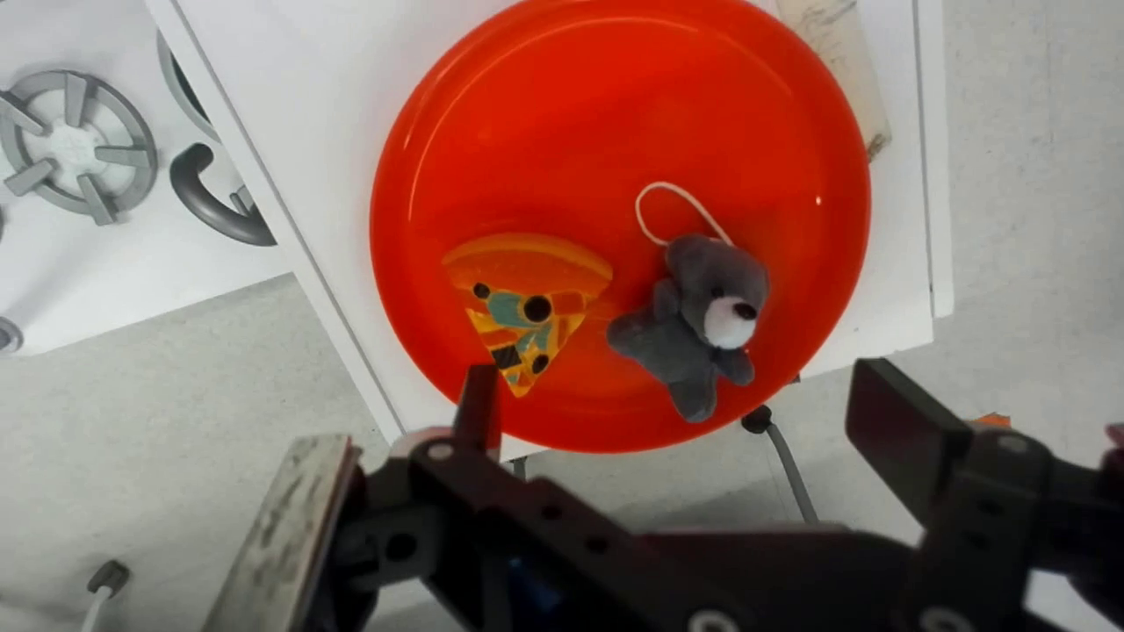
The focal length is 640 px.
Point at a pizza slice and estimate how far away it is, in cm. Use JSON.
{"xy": [527, 290], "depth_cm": 24.4}
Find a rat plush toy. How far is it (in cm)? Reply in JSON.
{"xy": [683, 339], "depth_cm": 24.1}
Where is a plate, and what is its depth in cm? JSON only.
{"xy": [605, 123], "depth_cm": 23.6}
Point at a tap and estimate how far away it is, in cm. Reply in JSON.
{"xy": [211, 212], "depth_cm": 46.9}
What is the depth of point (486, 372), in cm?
14.7
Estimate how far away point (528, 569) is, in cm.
8.9
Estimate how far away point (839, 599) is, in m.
0.083
